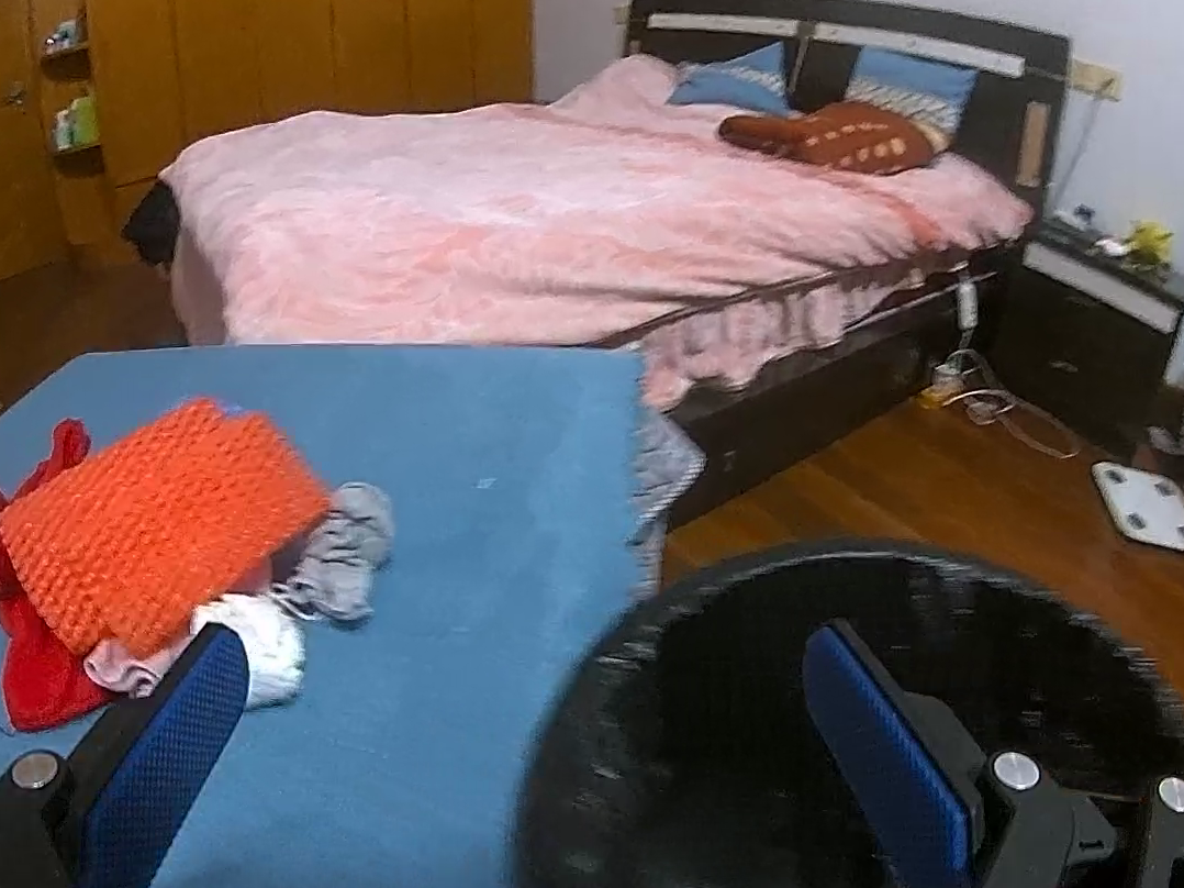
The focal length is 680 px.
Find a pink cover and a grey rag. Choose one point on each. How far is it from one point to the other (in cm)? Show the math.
Pink cover: at (593, 217), depth ≈ 88.4 cm
Grey rag: at (349, 544), depth ≈ 33.7 cm
Difference across the image ≈ 40.6 cm
Depth difference = 88.4 - 33.7 = 54.7 cm
Total distance = √(difference across the image² + depth difference²) = √(40.6² + 54.7²) = 68.1 cm
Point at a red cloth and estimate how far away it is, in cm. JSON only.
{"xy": [44, 683], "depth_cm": 25.2}
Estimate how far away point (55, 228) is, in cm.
271.4
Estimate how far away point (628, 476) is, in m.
0.43
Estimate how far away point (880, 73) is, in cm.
164.0
